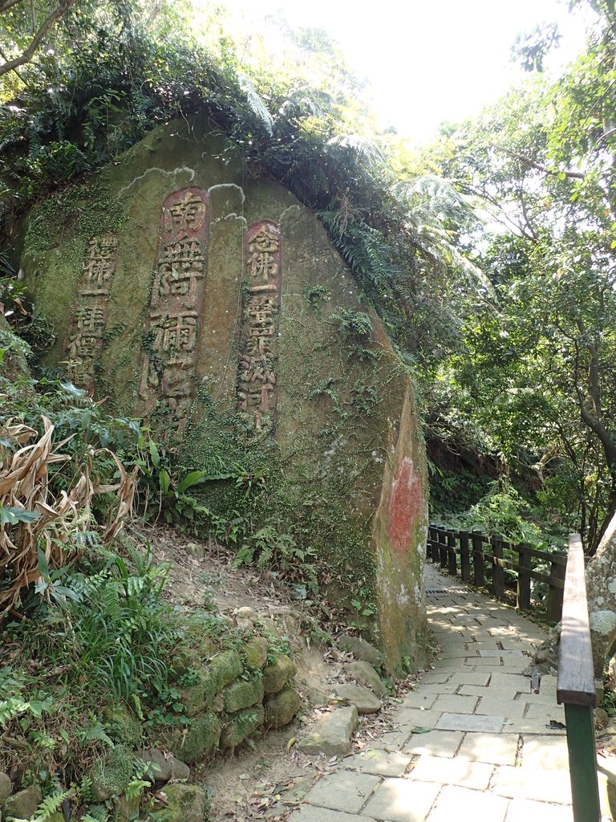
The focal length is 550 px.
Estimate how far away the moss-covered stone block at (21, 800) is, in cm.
203.0
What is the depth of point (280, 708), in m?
3.44
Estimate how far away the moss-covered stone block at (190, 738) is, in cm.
280.1
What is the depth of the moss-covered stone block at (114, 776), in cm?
232.6
